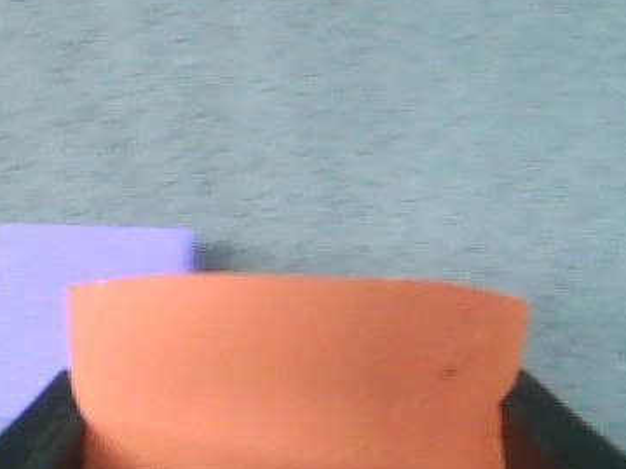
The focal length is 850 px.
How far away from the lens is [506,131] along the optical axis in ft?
1.15

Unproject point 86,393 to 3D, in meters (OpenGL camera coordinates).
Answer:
(-0.027, -0.019, -0.103)

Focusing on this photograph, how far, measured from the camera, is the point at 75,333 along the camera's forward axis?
0.344 ft

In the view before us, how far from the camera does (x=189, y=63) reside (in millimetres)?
363

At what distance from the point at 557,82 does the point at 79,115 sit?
199 mm

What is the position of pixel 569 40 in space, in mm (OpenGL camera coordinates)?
(110, 83, -371)

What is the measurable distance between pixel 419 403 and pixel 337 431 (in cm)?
1.0

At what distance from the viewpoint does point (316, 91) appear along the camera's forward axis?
0.36 m

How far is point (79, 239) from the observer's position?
0.26 m

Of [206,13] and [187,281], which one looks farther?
[206,13]

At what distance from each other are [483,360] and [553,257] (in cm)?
23.2

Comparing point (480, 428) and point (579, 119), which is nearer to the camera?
point (480, 428)

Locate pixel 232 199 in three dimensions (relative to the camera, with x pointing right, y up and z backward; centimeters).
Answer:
(-3.2, 1.4, -33.5)

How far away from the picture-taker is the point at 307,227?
330mm

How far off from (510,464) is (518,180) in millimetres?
251

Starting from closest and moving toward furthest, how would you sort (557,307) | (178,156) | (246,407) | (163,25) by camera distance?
(246,407) < (557,307) < (178,156) < (163,25)

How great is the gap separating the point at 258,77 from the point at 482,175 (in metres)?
0.10

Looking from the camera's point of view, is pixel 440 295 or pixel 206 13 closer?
pixel 440 295

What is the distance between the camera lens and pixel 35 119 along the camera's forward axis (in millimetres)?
350

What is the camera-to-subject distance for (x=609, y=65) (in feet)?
1.20

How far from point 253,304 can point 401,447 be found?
24mm

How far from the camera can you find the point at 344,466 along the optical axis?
97mm

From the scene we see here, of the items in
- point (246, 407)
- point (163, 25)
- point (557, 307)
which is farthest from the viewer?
point (163, 25)
